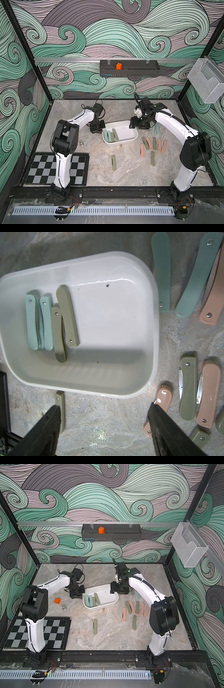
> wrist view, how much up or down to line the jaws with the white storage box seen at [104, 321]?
Up 0.4 inches
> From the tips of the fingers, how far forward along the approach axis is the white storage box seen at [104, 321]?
5.8 inches
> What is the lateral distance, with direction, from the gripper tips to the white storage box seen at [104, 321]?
Right 0.1 inches
